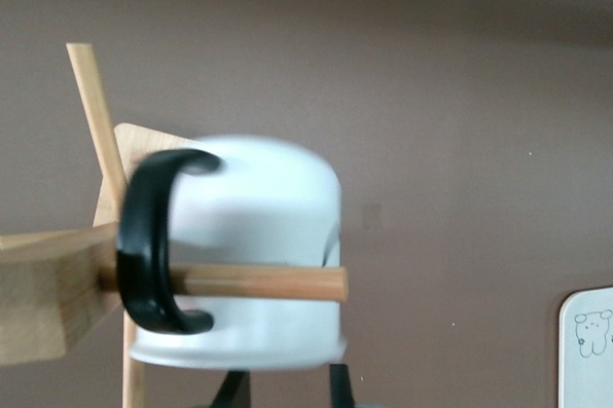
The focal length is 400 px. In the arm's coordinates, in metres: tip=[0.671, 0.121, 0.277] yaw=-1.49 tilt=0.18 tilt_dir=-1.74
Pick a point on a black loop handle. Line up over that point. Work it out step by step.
Black loop handle: pixel (143, 263)
Where the gripper would land: (260, 260)
Error right in the image ≈ -0.043 m
Error up in the image ≈ 0.063 m
Image right, in the arm's axes = (cos(yaw), sin(yaw)) = (cos(-1.49), sin(-1.49)) = (0.081, -0.997)
Image up, in the arm's axes = (-sin(yaw), cos(yaw)) = (0.997, 0.081)
Move = error right * image right + error up * image up = -0.043 * (0.081, -0.997) + 0.063 * (0.997, 0.081) = (0.059, 0.048) m
Goal = tip + move = (0.671, 0.121) + (0.059, 0.048) = (0.730, 0.169) m
Length of the move = sqrt(0.059^2 + 0.048^2) = 0.076 m
Lined up before the move (within 0.02 m)? 0.076 >= 0.02, so no
